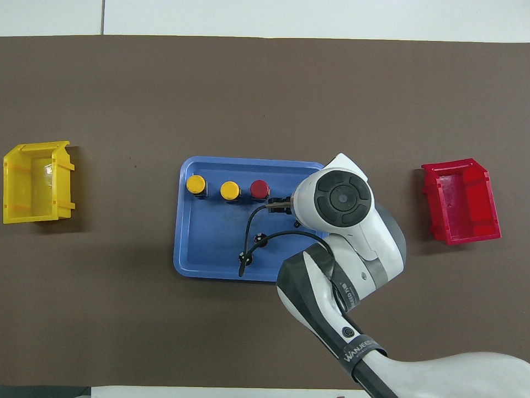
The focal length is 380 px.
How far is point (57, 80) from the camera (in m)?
0.885
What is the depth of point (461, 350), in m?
0.816
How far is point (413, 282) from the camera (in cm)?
83.8
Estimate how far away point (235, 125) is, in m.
0.880
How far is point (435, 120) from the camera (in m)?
0.878
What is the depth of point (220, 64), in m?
0.891
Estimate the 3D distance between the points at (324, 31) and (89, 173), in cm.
64.1
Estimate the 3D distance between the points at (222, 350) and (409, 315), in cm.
41.4
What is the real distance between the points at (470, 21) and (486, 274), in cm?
59.8
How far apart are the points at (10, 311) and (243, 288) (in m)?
0.506
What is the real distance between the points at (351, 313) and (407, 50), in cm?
62.1
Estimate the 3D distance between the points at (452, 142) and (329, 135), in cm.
28.5
